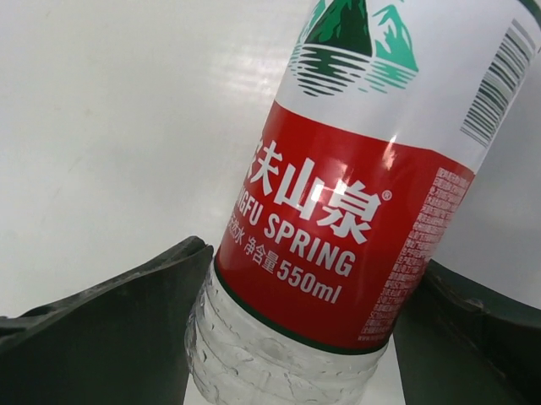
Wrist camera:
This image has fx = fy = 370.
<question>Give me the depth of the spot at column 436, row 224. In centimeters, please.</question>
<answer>Its depth is about 8.9 centimeters.</answer>
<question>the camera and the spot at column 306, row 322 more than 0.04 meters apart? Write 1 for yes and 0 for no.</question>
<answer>1</answer>
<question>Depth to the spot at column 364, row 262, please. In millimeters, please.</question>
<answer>Around 85 millimeters.</answer>
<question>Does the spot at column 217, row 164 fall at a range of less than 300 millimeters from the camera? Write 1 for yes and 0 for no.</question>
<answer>1</answer>
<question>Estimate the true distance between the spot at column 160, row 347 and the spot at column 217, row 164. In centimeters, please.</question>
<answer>That's roughly 9.3 centimeters.</answer>
